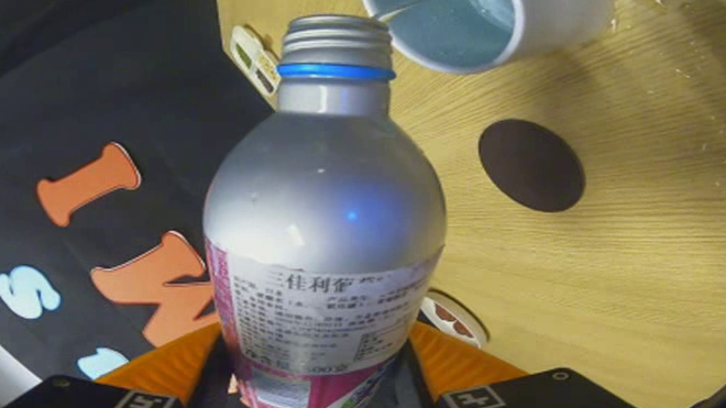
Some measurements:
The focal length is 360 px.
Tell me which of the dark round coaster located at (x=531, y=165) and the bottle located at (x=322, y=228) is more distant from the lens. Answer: the dark round coaster
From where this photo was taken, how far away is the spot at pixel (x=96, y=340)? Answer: ~0.581 meters
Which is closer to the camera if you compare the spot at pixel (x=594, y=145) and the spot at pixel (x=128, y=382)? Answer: the spot at pixel (x=128, y=382)
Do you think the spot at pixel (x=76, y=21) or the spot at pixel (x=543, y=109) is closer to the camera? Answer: the spot at pixel (x=543, y=109)
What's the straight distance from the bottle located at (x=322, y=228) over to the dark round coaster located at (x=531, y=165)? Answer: ~0.169 meters
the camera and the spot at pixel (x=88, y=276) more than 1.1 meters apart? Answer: no
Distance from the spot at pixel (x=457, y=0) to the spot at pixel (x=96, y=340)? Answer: ~0.887 meters
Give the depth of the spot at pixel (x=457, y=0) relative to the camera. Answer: ~0.112 meters
